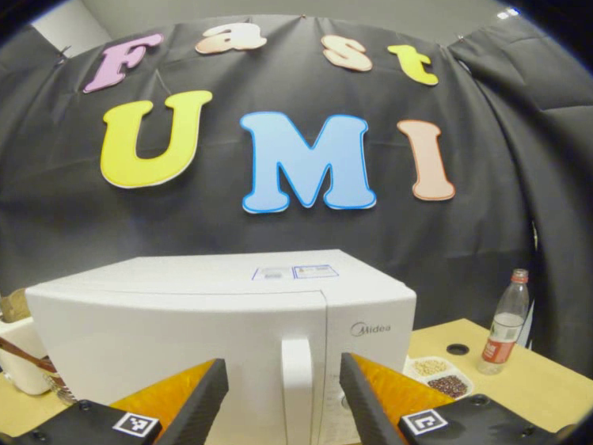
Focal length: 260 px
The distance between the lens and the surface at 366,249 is 26.9 inches.
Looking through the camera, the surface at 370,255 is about 26.8 inches away.
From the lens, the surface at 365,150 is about 28.4 inches away.
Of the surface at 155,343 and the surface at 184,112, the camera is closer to the surface at 155,343.
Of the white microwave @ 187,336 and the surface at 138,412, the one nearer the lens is the surface at 138,412.
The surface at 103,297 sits 6.7 inches from the camera.
